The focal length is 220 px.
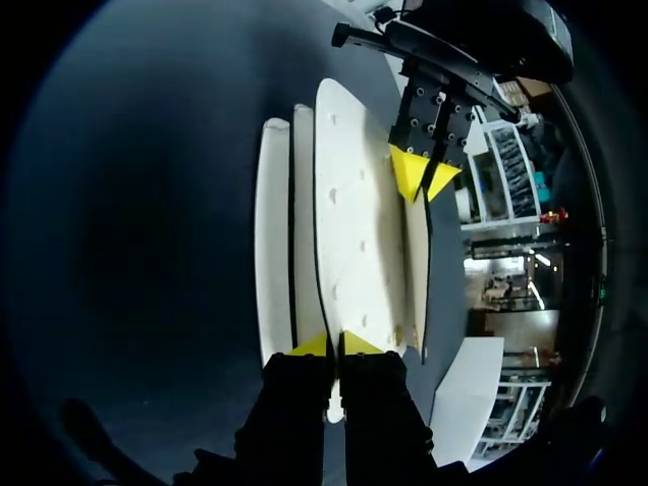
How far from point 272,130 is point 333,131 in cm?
6.0

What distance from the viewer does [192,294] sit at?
0.335 feet

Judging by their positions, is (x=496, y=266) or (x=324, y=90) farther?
(x=496, y=266)

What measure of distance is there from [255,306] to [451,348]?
1.751 ft

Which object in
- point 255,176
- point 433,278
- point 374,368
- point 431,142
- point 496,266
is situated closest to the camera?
point 374,368

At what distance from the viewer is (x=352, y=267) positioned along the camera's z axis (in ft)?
0.39

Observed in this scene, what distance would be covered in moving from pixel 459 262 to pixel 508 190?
2.10 metres

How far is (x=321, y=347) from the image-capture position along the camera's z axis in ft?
0.30

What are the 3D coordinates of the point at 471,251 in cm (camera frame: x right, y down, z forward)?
(167.1, 7.8, 205.0)

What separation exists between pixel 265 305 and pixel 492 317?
4.22m

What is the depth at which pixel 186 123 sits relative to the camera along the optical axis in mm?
104

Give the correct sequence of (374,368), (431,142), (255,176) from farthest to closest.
(255,176) > (431,142) > (374,368)

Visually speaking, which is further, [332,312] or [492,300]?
[492,300]

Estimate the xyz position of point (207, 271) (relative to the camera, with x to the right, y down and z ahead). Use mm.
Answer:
(-67, 16, 110)

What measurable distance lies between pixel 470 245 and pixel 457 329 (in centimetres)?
210.4

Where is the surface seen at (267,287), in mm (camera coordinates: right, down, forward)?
(-36, 28, 133)

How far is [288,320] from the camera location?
0.442 feet

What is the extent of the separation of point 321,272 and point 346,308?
28mm

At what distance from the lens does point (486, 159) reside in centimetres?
197.8

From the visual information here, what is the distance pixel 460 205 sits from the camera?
2.03 meters

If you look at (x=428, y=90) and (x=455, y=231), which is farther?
(x=455, y=231)

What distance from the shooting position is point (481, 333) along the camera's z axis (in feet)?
9.64

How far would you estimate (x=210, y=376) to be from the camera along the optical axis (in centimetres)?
9.8
